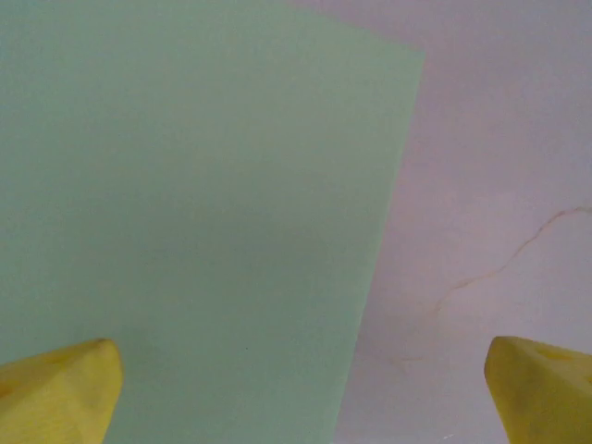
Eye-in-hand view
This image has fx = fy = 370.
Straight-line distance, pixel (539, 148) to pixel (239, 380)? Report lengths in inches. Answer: Approx. 5.4 inches.
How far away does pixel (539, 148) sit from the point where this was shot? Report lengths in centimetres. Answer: Approx. 13.6 centimetres.
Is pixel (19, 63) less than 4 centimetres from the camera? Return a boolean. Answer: False
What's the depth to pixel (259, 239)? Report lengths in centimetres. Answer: Approx. 11.8 centimetres.
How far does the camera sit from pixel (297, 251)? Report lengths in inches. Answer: Approx. 4.7 inches.
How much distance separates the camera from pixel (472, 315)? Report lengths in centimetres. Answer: Approx. 13.4 centimetres.
